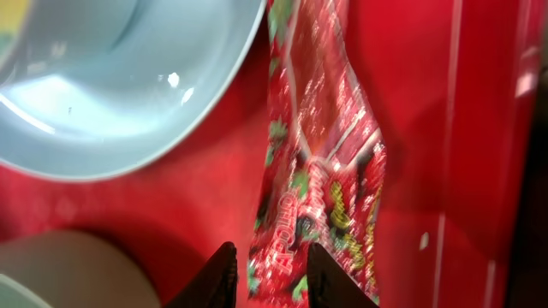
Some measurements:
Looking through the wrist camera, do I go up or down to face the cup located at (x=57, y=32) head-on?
As shown by the wrist cam, the gripper reaches the cup located at (x=57, y=32) in aim by moving up.
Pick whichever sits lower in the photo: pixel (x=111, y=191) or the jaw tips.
The jaw tips are lower in the photo.
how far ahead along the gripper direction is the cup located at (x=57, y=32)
Along where the gripper points, the separation between its tips and the cup located at (x=57, y=32) is 0.6 inches.
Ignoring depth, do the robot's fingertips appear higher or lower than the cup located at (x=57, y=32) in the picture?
The robot's fingertips are lower in the picture.
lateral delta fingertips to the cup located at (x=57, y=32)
The left/right gap between the gripper fingers and the cup located at (x=57, y=32) measures 2.4 inches left.
